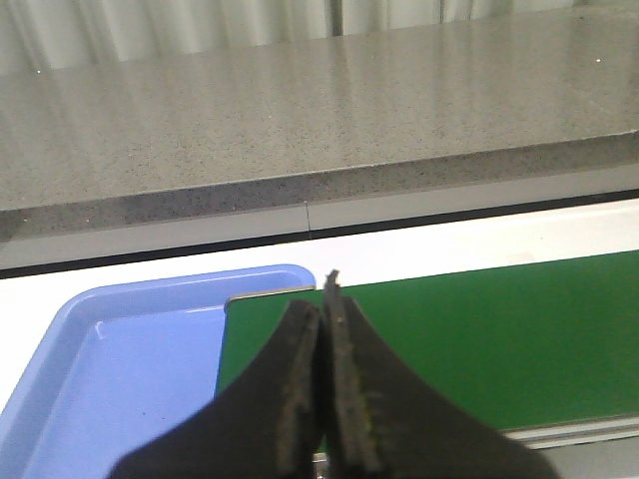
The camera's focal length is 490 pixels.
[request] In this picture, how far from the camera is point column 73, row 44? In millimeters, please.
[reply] approximately 1090 millimeters
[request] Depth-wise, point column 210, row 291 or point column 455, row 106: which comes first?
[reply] point column 210, row 291
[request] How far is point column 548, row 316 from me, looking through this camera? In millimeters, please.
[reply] approximately 371 millimeters
